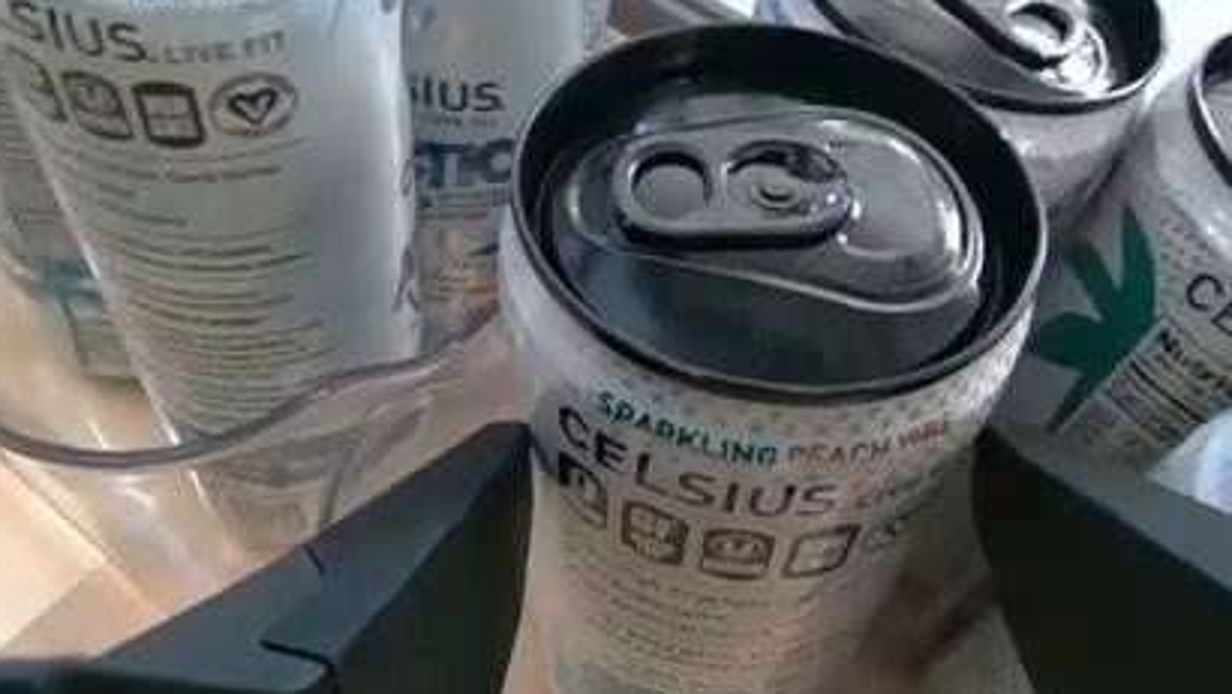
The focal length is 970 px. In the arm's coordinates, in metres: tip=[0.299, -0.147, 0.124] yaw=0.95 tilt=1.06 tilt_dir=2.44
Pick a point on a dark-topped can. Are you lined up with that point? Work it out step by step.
Dark-topped can: pixel (773, 365)
Spot straight below the gripper: (772, 455)
Error right in the image ≈ -0.004 m
Error up in the image ≈ -0.003 m
Image right, in the arm's axes = (cos(yaw), sin(yaw)) = (cos(0.95), sin(0.95)) = (0.582, 0.813)
Image up, in the arm's axes = (-sin(yaw), cos(yaw)) = (-0.813, 0.582)
Move = error right * image right + error up * image up = -0.004 * (0.582, 0.813) + (-0.003) * (-0.813, 0.582) = (0.000, -0.005) m
Target = tip + move = (0.299, -0.147) + (0.000, -0.005) = (0.299, -0.152) m
Distance to move = sqrt(0.000^2 + (-0.005)^2) = 0.005 m
Lined up (within 0.02 m)? 0.005 < 0.02, so yes
